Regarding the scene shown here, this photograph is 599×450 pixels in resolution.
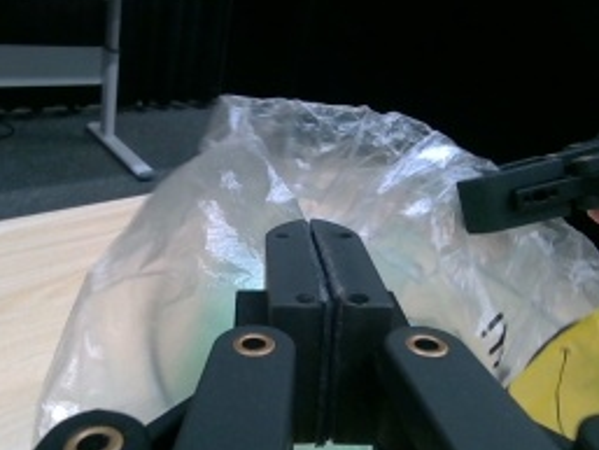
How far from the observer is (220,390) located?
0.199 ft

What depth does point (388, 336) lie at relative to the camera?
7.4cm

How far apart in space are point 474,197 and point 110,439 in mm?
177

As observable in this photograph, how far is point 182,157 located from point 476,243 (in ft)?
6.840

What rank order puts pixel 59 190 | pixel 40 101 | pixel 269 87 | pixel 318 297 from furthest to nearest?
pixel 40 101 → pixel 59 190 → pixel 269 87 → pixel 318 297

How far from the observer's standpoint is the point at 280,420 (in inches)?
2.21

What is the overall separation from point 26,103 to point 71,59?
0.453 meters

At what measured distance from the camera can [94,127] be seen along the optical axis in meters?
2.147

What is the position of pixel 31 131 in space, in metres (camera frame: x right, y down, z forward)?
(-1.122, -0.391, 2.038)

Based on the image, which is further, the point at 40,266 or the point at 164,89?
the point at 164,89

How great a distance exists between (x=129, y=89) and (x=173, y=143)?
454 millimetres

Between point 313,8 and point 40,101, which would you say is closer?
point 313,8

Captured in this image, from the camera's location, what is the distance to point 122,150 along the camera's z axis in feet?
6.629

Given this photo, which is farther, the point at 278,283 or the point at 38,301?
the point at 38,301

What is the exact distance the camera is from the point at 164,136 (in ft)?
7.649

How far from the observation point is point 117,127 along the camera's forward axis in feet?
7.513

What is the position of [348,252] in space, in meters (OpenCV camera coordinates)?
(0.009, 0.005, 0.099)

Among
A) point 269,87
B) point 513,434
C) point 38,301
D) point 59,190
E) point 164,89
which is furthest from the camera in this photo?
point 164,89

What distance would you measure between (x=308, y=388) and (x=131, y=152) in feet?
6.811

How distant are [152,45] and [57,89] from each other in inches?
20.10

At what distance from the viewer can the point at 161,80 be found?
8.440ft

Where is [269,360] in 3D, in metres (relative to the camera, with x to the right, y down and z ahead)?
(-0.004, 0.018, 0.068)

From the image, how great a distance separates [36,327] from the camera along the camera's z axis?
34.0cm
